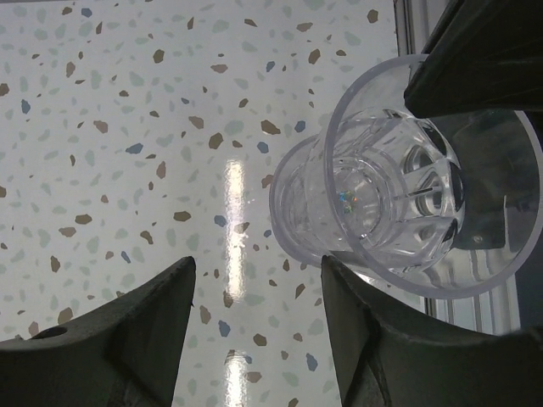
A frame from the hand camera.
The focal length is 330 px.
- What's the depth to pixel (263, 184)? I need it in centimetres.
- Approximately 39.0 cm
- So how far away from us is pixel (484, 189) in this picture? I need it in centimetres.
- Approximately 14.0 cm
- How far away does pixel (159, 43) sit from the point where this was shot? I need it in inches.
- Approximately 16.5 in
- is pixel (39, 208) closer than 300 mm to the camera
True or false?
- False
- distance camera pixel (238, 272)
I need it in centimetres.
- Approximately 37.6 cm
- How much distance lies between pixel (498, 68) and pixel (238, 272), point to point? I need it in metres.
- Approximately 0.320 m
